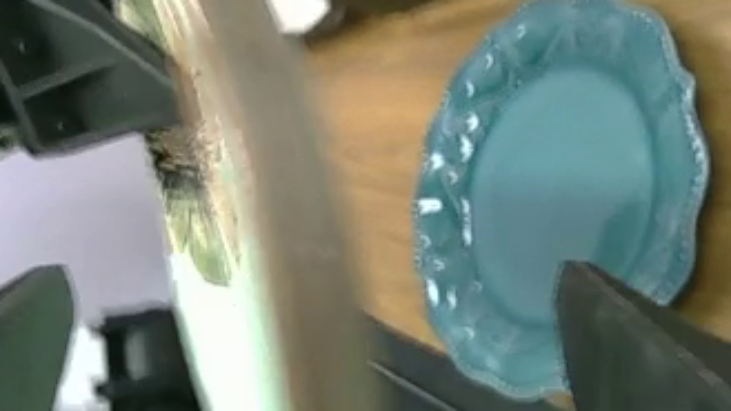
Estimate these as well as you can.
Measured left/right from the fingertips, the cream-blue plate seen at (x=565, y=147) sits 12.0cm right.
The approach depth from the fingertips to the cream-blue plate seen at (x=565, y=147) is about 21.4cm.
